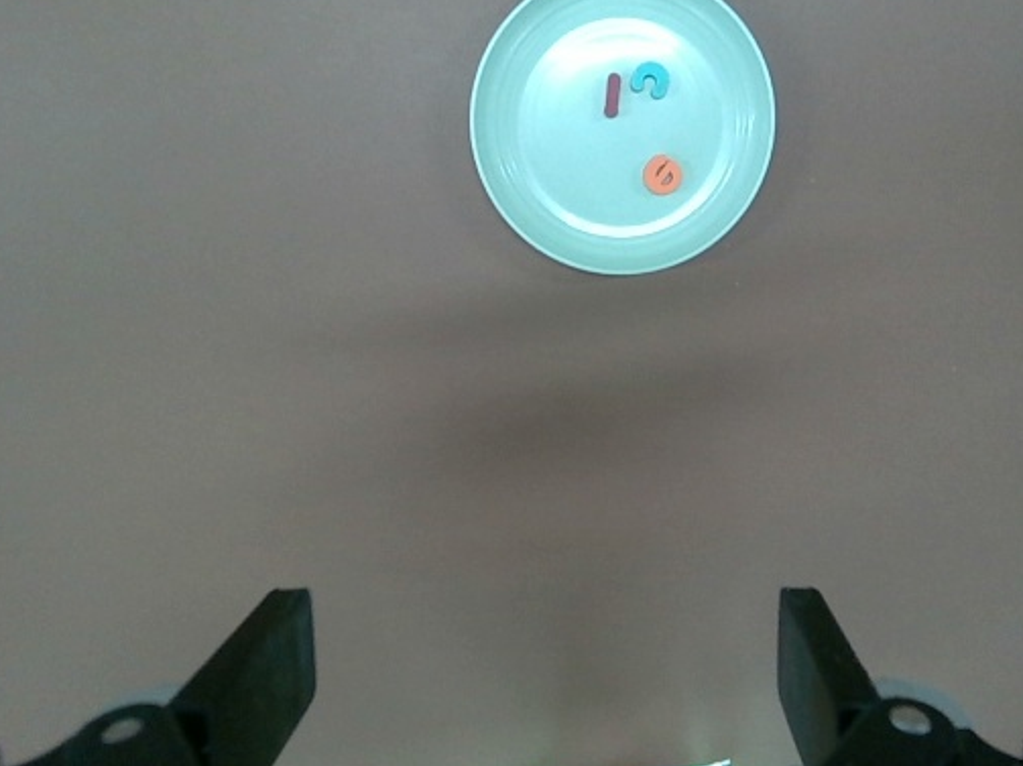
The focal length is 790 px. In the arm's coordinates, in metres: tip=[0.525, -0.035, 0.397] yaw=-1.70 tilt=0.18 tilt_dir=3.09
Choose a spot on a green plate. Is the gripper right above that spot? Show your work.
Green plate: pixel (562, 161)
Where the gripper would land: (573, 249)
Offset right in the image ≈ -0.006 m
Offset up in the image ≈ 0.058 m
Image right, in the arm's axes = (cos(yaw), sin(yaw)) = (cos(-1.70), sin(-1.70)) = (-0.129, -0.992)
Image up, in the arm's axes = (-sin(yaw), cos(yaw)) = (0.992, -0.129)
Move = offset right · image right + offset up · image up = -0.006 · (-0.129, -0.992) + 0.058 · (0.992, -0.129) = (0.058, -0.002) m
Goal = tip + move = (0.525, -0.035) + (0.058, -0.002) = (0.583, -0.037) m
Distance to move = √(0.058² + (-0.002)²) = 0.058 m
Lined up (within 0.02 m)? 0.058 ≥ 0.02, so no
